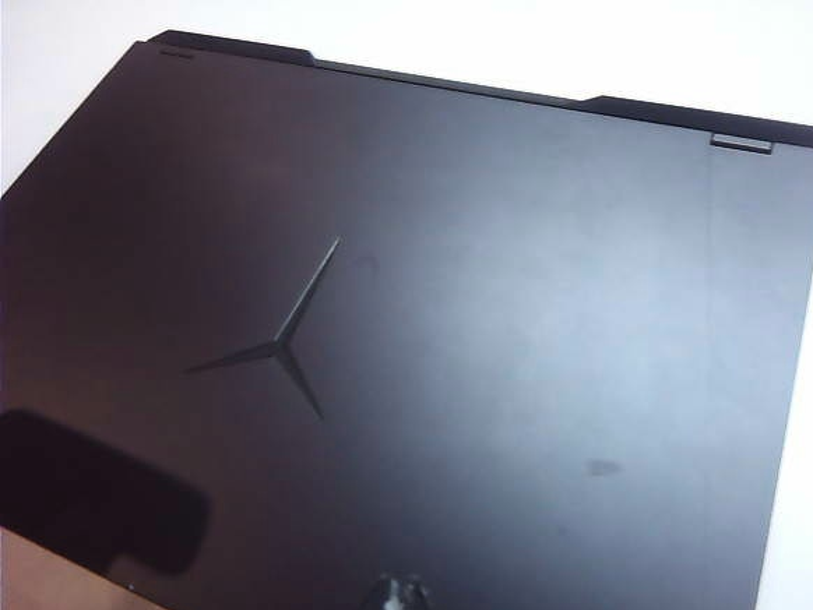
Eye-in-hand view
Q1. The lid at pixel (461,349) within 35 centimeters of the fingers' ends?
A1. yes

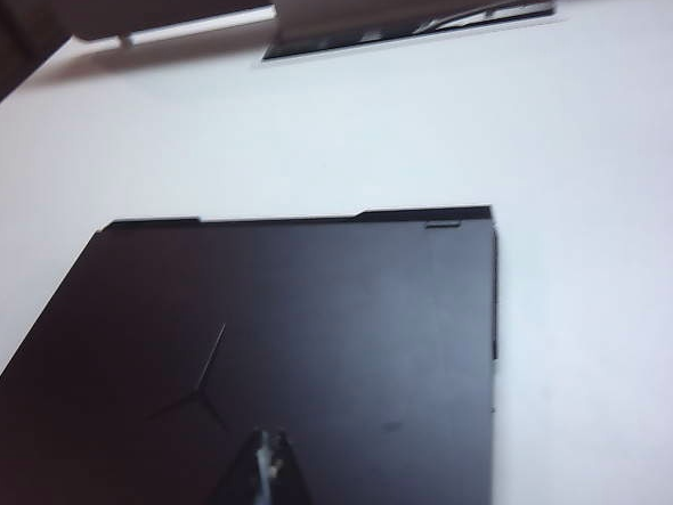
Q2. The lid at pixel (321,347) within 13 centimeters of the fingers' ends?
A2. no

